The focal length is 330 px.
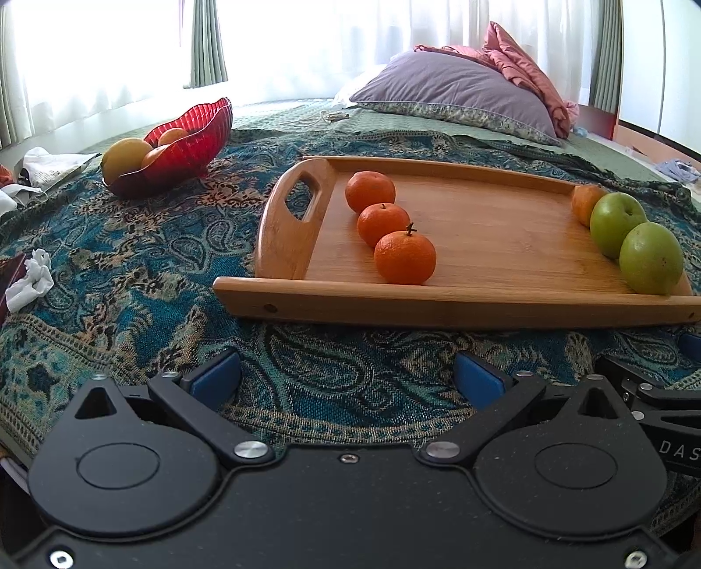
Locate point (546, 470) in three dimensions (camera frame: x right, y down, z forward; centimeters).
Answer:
(3.8, 3.8, 4.7)

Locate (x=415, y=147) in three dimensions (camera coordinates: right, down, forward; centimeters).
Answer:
(11.3, -21.8, 51.5)

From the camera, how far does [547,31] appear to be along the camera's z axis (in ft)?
3.608

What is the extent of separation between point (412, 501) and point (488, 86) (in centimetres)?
107.6

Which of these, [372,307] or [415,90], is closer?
[372,307]

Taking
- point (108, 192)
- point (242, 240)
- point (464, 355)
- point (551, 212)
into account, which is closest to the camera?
point (464, 355)

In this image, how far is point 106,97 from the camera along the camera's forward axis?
0.849 metres

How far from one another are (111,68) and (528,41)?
196.4 centimetres

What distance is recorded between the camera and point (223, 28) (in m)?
1.267

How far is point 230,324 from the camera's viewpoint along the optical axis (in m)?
0.169

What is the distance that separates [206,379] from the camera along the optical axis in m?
0.101

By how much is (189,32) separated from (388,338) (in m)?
1.769

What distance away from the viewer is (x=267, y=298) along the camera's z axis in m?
0.161

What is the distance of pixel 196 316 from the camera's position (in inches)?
6.63

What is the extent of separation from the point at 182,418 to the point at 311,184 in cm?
26.0

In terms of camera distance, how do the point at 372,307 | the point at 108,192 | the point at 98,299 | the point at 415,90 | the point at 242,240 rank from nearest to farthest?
the point at 372,307
the point at 98,299
the point at 242,240
the point at 108,192
the point at 415,90

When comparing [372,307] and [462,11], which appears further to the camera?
[462,11]

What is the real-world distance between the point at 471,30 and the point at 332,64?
0.736m

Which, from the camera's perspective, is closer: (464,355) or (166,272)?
(464,355)

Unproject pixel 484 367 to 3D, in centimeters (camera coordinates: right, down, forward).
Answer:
(4.9, 3.3, 10.8)

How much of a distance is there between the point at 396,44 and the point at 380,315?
5.515 feet

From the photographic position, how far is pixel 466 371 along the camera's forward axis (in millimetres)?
120

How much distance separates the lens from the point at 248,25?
1.274 meters
